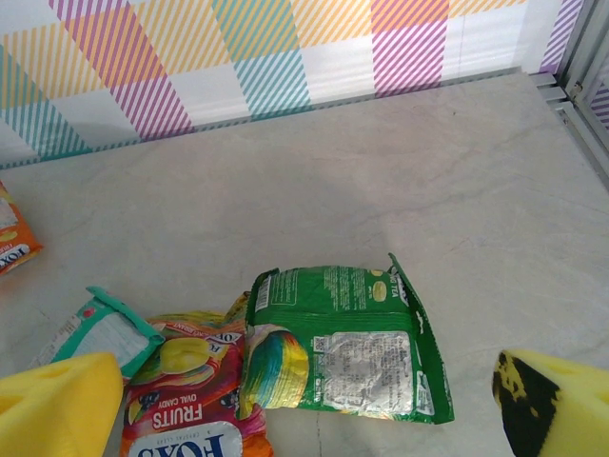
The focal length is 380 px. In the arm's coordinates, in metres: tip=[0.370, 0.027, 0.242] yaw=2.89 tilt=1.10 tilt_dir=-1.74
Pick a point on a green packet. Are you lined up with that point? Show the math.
Green packet: pixel (341, 340)
Where the gripper would land, going straight down: below the image
Error right in the image ≈ -0.003 m
Error up in the image ≈ 0.078 m
Image right, in the arm's axes = (cos(yaw), sin(yaw)) = (cos(2.89), sin(2.89)) = (-0.969, 0.249)
Image up, in the arm's axes = (-sin(yaw), cos(yaw)) = (-0.249, -0.969)
Move = error right · image right + error up · image up = -0.003 · (-0.969, 0.249) + 0.078 · (-0.249, -0.969) = (-0.017, -0.076) m
Target = tip + move = (0.370, 0.027) + (-0.017, -0.076) = (0.353, -0.049) m
Length of the move = √((-0.017)² + (-0.076)²) = 0.078 m
Lined up (within 0.02 m)? 0.078 ≥ 0.02, so no
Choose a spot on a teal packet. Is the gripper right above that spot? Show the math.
Teal packet: pixel (105, 326)
Where the gripper would land, going straight down: below the image
Error right in the image ≈ -0.205 m
Error up in the image ≈ 0.097 m
Image right, in the arm's axes = (cos(yaw), sin(yaw)) = (cos(2.89), sin(2.89)) = (-0.969, 0.249)
Image up, in the arm's axes = (-sin(yaw), cos(yaw)) = (-0.249, -0.969)
Move = error right · image right + error up · image up = -0.205 · (-0.969, 0.249) + 0.097 · (-0.249, -0.969) = (0.174, -0.145) m
Target = tip + move = (0.370, 0.027) + (0.174, -0.145) = (0.544, -0.118) m
Length of the move = √(0.174² + (-0.145)²) = 0.226 m
Lined up (within 0.02 m)? 0.226 ≥ 0.02, so no
